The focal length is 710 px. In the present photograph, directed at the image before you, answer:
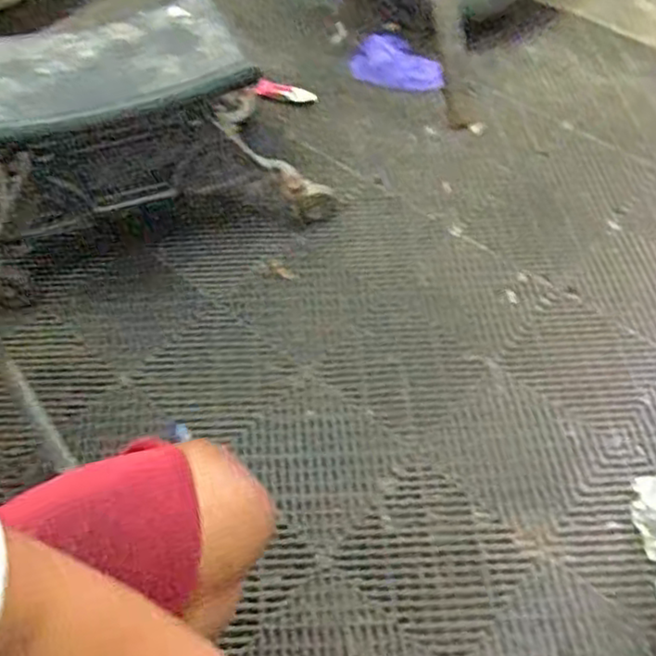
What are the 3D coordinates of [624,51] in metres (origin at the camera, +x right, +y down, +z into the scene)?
(0.679, -0.636, 1.641)

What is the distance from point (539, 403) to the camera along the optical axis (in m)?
1.076

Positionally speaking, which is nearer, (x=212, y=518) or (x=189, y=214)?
(x=212, y=518)

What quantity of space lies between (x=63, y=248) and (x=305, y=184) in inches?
16.64

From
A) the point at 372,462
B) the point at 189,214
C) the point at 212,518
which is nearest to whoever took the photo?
the point at 212,518

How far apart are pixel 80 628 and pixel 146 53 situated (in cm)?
87.8

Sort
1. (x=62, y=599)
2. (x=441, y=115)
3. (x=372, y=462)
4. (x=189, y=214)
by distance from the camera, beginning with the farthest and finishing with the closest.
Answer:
(x=441, y=115)
(x=189, y=214)
(x=372, y=462)
(x=62, y=599)

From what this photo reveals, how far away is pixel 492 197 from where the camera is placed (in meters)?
1.303

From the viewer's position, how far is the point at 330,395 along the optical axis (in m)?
1.074

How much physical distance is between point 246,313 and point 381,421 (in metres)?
0.279

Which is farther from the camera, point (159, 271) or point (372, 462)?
point (159, 271)

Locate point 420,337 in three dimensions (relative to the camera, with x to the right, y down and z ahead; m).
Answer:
(0.146, 0.014, 1.144)

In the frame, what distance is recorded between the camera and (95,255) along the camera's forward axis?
1117 mm

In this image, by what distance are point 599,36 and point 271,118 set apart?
0.808 meters

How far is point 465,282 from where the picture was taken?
47.99 inches

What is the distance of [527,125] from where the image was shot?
4.676ft

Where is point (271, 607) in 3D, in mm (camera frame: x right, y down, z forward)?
(-71, 345, 891)

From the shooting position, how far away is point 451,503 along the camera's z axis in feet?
3.217

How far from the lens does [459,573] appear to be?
36.40 inches

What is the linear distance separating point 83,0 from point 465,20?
1.017 metres

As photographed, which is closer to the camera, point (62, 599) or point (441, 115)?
point (62, 599)

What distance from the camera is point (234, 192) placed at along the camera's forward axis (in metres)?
1.139

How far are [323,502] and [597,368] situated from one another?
1.553 feet
